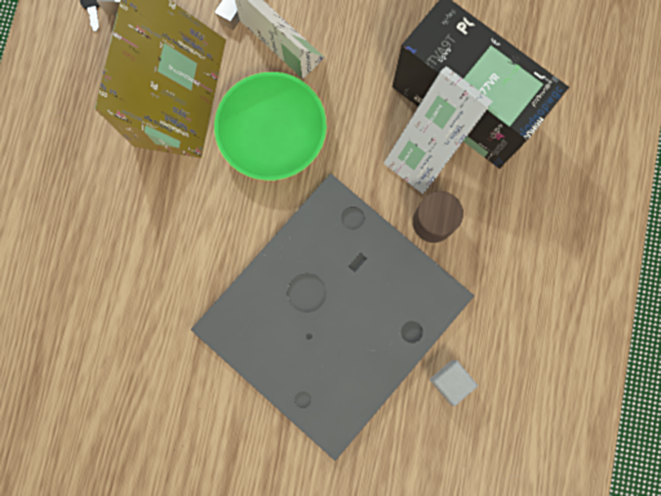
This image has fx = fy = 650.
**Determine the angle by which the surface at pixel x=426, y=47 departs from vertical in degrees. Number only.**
90

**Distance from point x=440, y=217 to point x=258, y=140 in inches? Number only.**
6.8

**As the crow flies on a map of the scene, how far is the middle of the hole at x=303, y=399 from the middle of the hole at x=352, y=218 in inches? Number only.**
6.1

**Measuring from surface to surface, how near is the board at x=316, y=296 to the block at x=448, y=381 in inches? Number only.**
0.6

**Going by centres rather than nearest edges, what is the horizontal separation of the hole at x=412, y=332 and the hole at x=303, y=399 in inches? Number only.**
4.1

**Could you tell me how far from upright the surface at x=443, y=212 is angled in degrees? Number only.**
90

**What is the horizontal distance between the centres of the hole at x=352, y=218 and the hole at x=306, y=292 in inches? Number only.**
2.9

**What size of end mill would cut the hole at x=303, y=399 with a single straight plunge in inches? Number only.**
0.5

